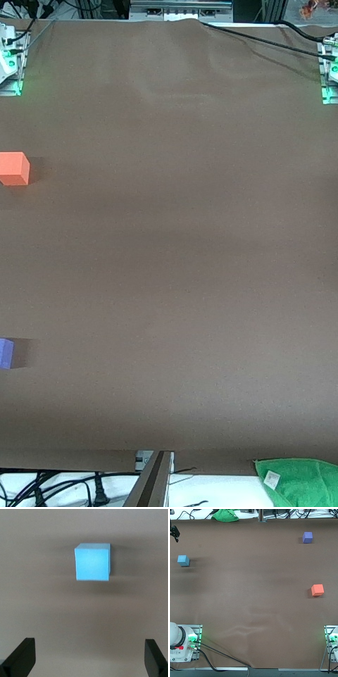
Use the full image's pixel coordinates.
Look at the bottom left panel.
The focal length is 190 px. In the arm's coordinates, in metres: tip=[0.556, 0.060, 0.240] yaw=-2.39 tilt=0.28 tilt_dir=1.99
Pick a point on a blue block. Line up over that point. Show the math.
Blue block: pixel (92, 561)
Going straight down, the gripper lands at: (106, 568)
Gap right in the picture ≈ -0.026 m
Gap up in the picture ≈ 0.013 m
Picture right, in the arm's axes = (cos(yaw), sin(yaw)) = (cos(-2.39), sin(-2.39)) = (-0.731, -0.683)
Picture up, in the arm's axes = (-sin(yaw), cos(yaw)) = (0.683, -0.731)
Move = gap right · picture right + gap up · picture up = -0.026 · (-0.731, -0.683) + 0.013 · (0.683, -0.731) = (0.028, 0.008) m
New position = tip + move = (0.556, 0.060) + (0.028, 0.008) = (0.584, 0.068) m
Length of the move = √(0.028² + 0.008²) = 0.029 m
Lined up before the move (within 0.02 m)? 0.029 ≥ 0.02, so no
